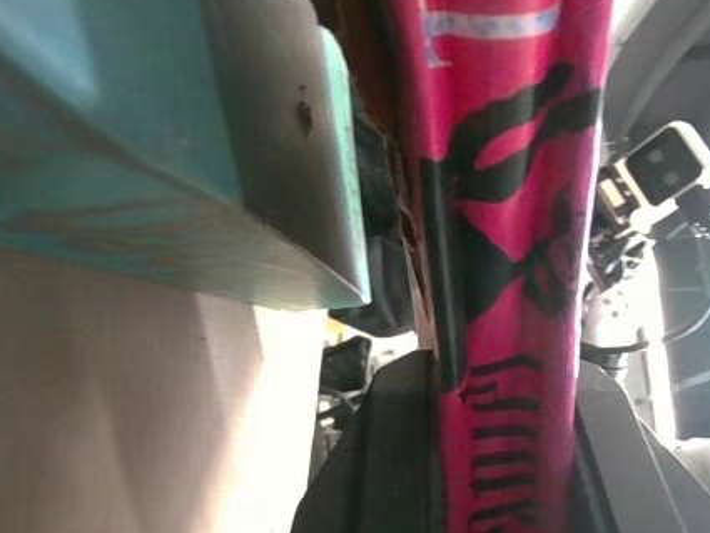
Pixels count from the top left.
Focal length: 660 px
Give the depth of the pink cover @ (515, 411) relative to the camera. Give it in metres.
Approximately 0.065 m.

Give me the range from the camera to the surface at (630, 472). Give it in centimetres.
Roughly 6.0 cm from the viewpoint.

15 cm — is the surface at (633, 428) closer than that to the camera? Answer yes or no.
Yes.

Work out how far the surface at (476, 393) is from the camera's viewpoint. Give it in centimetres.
Maybe 6.5 cm.

